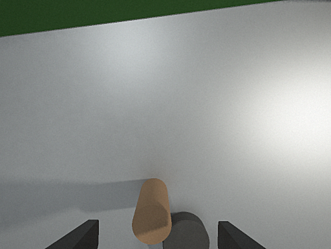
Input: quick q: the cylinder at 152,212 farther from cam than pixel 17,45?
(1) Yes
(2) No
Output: 2
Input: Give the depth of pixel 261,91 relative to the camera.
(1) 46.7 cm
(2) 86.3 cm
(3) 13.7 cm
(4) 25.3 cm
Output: 4
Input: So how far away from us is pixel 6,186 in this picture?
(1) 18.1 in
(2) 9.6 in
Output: 2
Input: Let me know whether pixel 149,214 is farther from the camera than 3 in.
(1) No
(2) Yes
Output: 2
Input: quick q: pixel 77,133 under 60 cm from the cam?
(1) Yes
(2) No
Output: 1
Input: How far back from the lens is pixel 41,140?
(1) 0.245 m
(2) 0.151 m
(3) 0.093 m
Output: 1
